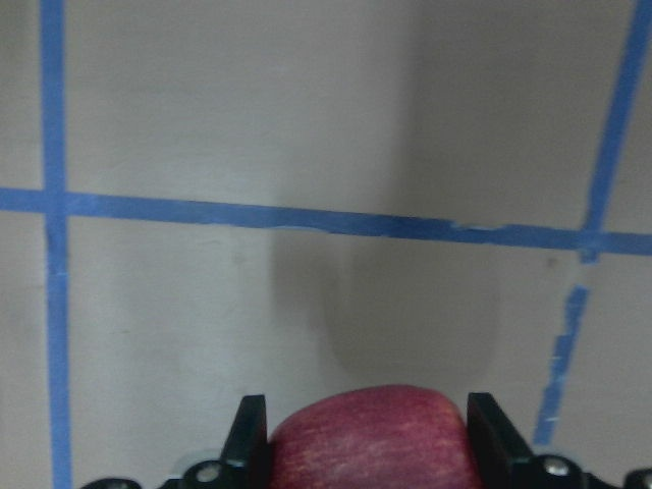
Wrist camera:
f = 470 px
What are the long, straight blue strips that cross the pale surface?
Strips of blue tape

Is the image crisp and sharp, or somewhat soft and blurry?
Somewhat soft and blurry

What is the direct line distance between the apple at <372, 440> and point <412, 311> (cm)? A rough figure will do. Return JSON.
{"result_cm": 9}

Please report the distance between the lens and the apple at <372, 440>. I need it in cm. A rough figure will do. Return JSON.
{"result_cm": 15}

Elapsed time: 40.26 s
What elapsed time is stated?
40.26 s

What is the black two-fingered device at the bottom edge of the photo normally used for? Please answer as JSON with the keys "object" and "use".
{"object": "robot gripper", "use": "grasping and holding objects"}

